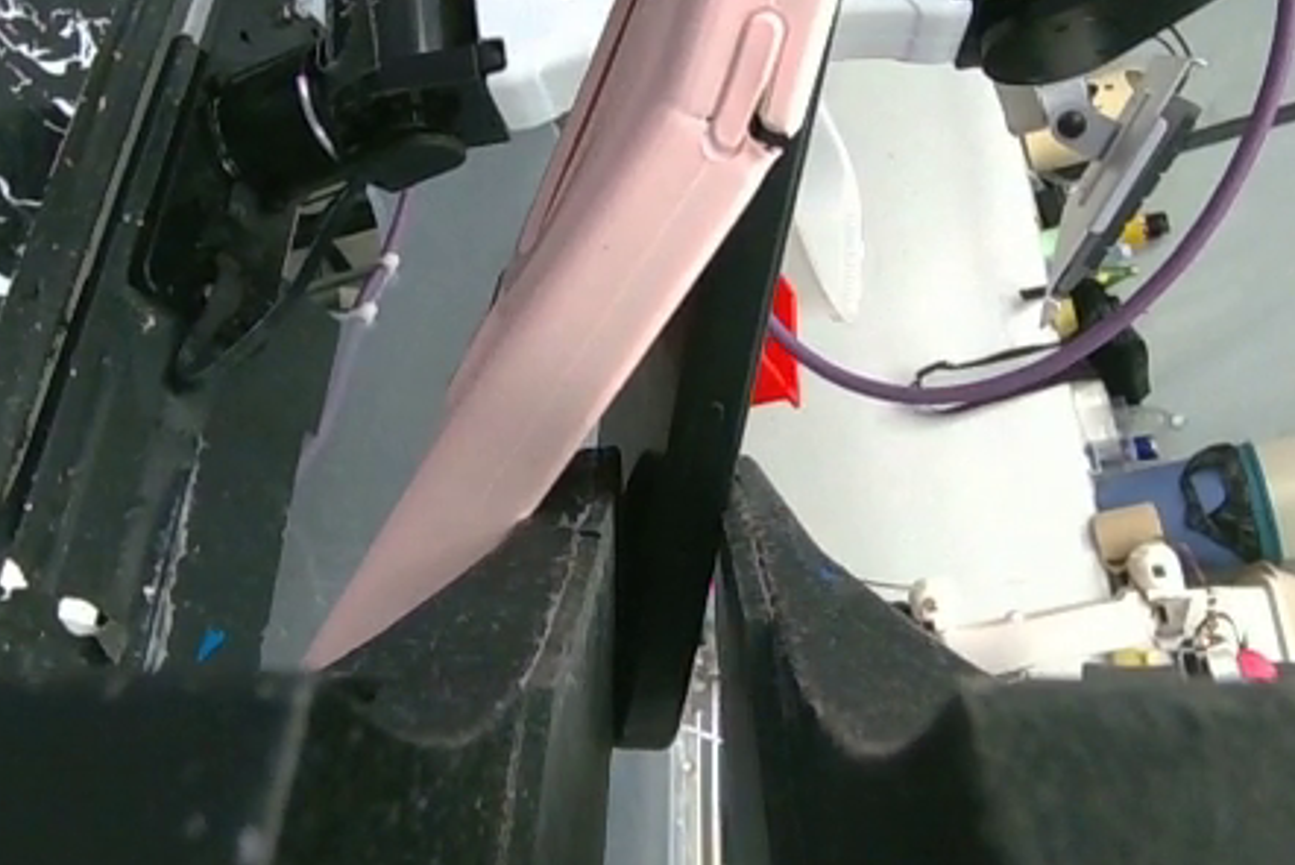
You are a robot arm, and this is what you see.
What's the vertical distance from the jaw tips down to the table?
I'd estimate 304mm.
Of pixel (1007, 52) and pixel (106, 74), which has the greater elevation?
It's pixel (1007, 52).
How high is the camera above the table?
The camera is at 365mm.
